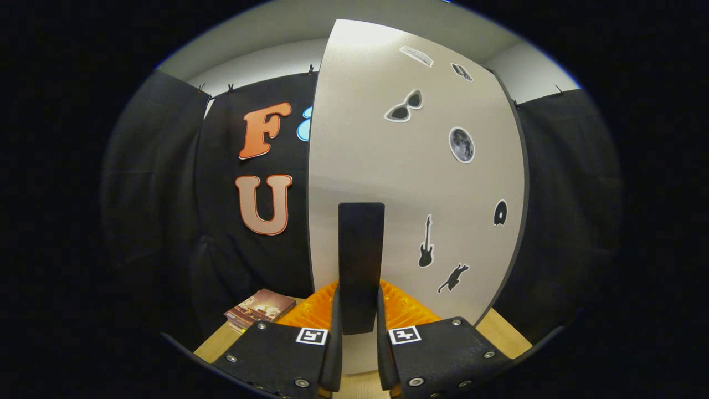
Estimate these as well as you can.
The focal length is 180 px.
Which is at a greater distance from the camera, the book near (260, 308) or the surface at (284, 81)?
Answer: the surface at (284, 81)
Which is at a greater distance from the camera, the surface at (232, 310) or the moon near (461, 145)?
Answer: the surface at (232, 310)
Which is at a greater distance from the camera, the surface at (302, 259) or the surface at (406, 188)?
Answer: the surface at (302, 259)
Which is at a greater distance from the camera, the surface at (489, 311) or the surface at (226, 127)?
Answer: the surface at (226, 127)
How far off is the book near (260, 308) from the moon near (461, 145)? Round it. Say it as you would aloud.
Answer: seventy-three centimetres
distance camera the surface at (271, 179)
Round it. Say it as you would aloud.
Answer: sixty-seven centimetres
Find the real distance, not the image one, between the surface at (406, 188) and the surface at (302, 259). Round it. Say it as you would aloud.
Answer: sixty-eight centimetres
For the log: distance between the surface at (226, 127) and the surface at (489, 311)? Round it. Say it as you would aloud.
Answer: one hundred fifty-nine centimetres
